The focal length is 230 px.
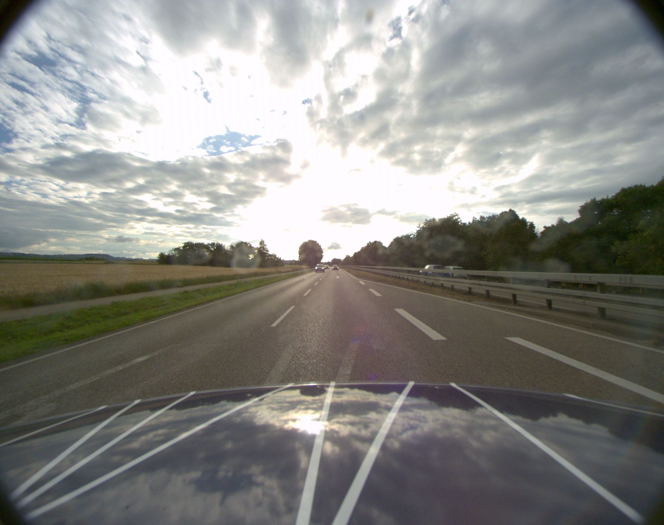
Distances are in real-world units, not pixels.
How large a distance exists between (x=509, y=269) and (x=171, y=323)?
30.5m

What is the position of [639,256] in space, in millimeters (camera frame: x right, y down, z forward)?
(28468, -768, 21661)

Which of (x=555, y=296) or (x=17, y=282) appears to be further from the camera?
(x=17, y=282)

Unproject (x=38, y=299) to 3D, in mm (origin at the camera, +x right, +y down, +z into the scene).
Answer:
(-14535, 1711, 11490)

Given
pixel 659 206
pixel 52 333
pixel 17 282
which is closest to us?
pixel 52 333

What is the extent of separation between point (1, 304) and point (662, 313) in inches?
844

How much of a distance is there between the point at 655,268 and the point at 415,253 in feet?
117

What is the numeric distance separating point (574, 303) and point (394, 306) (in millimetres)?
4805

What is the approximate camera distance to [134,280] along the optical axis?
19.7m

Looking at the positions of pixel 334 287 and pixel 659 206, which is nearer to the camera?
pixel 334 287

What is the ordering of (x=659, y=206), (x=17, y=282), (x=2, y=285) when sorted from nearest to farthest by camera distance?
(x=2, y=285)
(x=17, y=282)
(x=659, y=206)

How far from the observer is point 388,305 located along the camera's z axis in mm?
9143

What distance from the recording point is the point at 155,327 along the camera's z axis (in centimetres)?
663

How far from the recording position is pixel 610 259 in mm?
27926

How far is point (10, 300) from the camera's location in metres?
10.8

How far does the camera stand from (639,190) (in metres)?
26.9

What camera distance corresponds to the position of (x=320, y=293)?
1317cm

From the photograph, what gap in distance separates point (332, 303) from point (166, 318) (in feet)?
19.5

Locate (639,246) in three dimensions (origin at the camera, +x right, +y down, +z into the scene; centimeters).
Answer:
(2833, -173, 2156)

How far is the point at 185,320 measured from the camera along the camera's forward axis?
7424mm

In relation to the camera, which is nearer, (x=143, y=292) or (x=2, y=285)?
(x=2, y=285)

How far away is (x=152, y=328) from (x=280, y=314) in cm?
359

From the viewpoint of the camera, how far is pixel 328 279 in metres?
25.0
